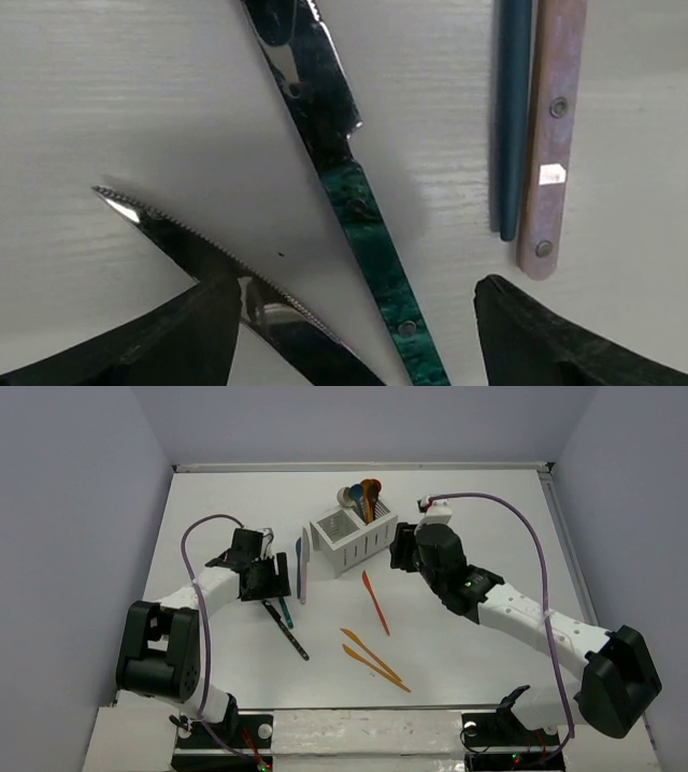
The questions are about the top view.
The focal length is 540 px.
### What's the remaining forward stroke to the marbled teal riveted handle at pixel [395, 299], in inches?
Roughly 0.3in ahead of the tips.

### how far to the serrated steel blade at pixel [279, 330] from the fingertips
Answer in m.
Around 0.038m, I'd say.

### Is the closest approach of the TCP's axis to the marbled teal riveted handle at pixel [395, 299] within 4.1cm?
Yes

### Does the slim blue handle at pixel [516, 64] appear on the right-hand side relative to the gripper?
Yes

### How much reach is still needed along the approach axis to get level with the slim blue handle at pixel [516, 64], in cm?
4.9cm.

